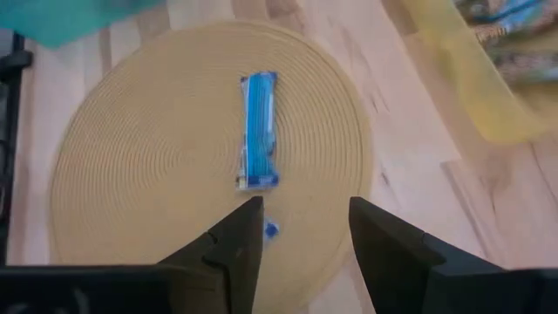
**distance camera the spot at pixel (323, 159)
In centimeters, please. No need to be exact. Reply in plain English.**
The z-distance from the camera to the spot at pixel (323, 159) is 28 cm.

**Depth to the spot at pixel (186, 282), please. In centimeters, please. No need to be exact. Reply in plain English.**
The image puts the spot at pixel (186, 282) at a depth of 4 cm.

**I need to know: is the spot at pixel (506, 35) over 10 cm from the camera? (Y/N)**
Y

